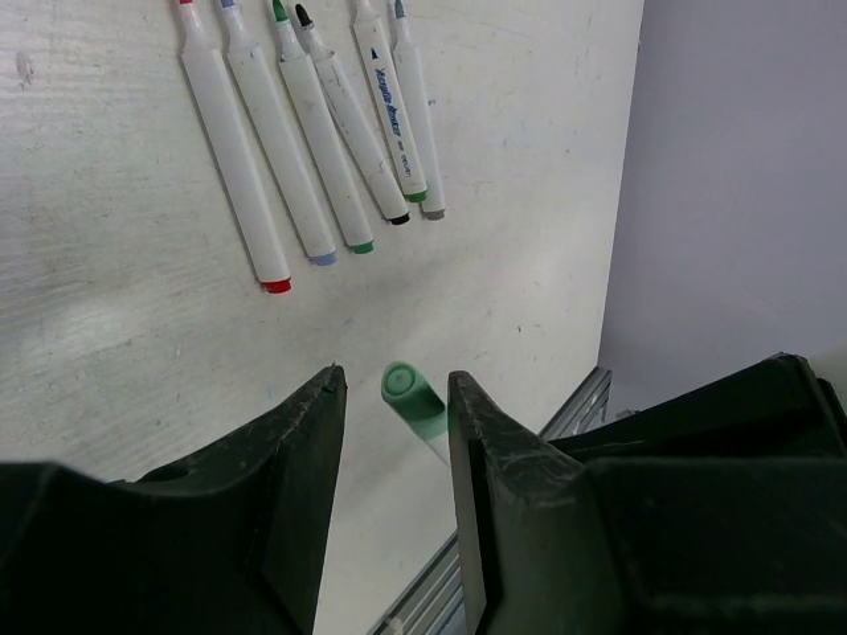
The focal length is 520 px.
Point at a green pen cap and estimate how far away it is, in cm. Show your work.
Location: (410, 396)
Edge pixels: (398, 416), (429, 387)
Size in the image = sqrt((429 - 398)^2 + (416 - 387)^2) = 42 px
Actual size ≈ 1.2 cm
Distance from the camera = focal length * actual size / size in the image = 520 * 1.2 / 42 = 14.9 cm
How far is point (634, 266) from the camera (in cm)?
70.7
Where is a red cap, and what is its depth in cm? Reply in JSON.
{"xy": [274, 287], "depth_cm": 21.5}
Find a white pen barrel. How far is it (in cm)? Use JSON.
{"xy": [298, 72], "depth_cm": 19.9}
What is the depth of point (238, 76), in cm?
18.2
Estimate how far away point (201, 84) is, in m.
0.172
